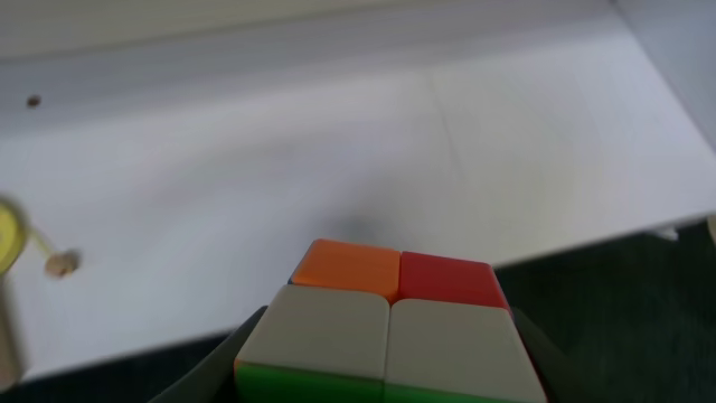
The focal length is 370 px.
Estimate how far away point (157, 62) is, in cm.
25.2
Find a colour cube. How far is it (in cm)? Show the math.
Location: (386, 329)
Endpoints: (260, 321), (511, 321)
Span in the image = 511 - 260 = 251 px
Real span ≈ 5.2 cm
Distance = focal length × real span / span in the image = 370 × 5.2 / 251 = 7.7 cm
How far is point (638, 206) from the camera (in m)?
0.23
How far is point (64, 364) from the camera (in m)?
0.18
